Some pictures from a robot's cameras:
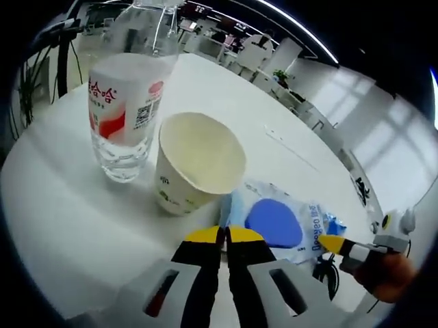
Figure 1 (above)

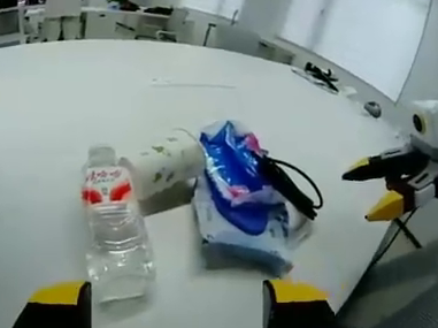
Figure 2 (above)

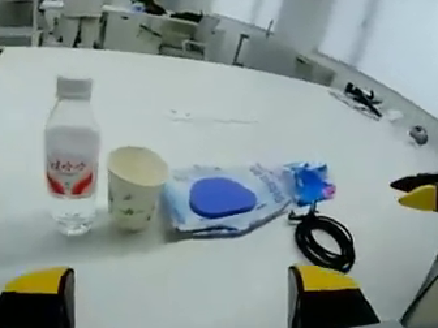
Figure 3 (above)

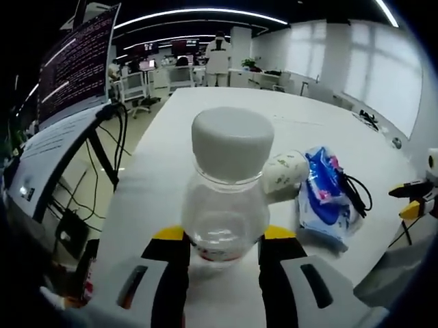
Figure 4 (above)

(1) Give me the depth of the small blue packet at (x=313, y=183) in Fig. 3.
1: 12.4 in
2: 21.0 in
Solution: 2
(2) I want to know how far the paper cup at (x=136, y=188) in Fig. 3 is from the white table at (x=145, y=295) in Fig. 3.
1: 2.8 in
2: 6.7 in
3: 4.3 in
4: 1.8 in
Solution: 3
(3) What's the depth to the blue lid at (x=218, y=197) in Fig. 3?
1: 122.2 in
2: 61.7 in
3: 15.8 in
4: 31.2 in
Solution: 3
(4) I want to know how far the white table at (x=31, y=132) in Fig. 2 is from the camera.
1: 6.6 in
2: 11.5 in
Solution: 2
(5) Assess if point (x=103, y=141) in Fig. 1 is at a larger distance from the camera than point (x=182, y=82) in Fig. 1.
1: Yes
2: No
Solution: 2
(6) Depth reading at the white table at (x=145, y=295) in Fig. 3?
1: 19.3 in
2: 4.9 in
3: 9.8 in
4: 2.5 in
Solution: 3
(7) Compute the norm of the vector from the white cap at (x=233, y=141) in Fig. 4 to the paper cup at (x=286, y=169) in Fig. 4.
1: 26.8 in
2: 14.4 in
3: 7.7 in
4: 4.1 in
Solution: 3
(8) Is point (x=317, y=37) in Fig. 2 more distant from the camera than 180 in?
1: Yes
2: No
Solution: 2
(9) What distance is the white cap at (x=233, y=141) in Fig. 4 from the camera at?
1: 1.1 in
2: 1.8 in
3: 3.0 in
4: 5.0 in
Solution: 2
